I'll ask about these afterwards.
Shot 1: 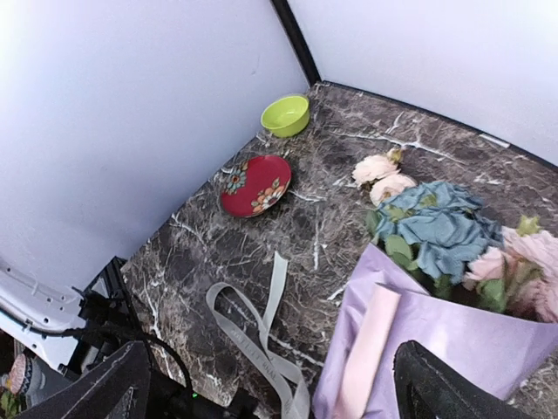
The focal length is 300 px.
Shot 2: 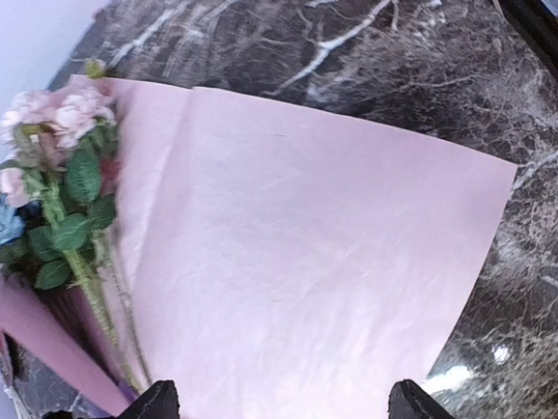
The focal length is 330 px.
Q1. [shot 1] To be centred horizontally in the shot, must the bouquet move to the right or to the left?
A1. left

